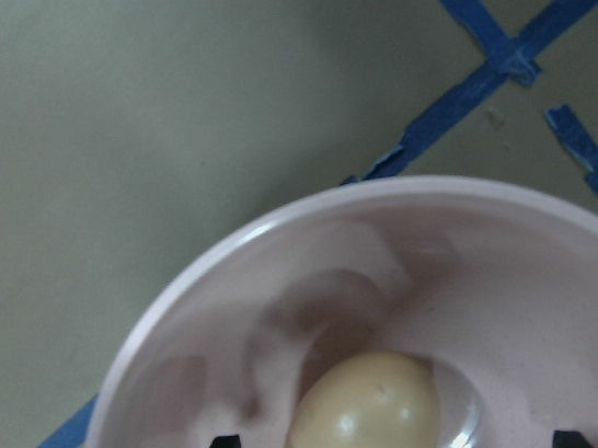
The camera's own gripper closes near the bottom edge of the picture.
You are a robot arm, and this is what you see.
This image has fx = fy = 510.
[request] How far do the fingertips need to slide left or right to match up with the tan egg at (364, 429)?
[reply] left 0.9 cm
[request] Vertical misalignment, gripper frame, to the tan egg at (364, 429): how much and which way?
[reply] up 1.2 cm
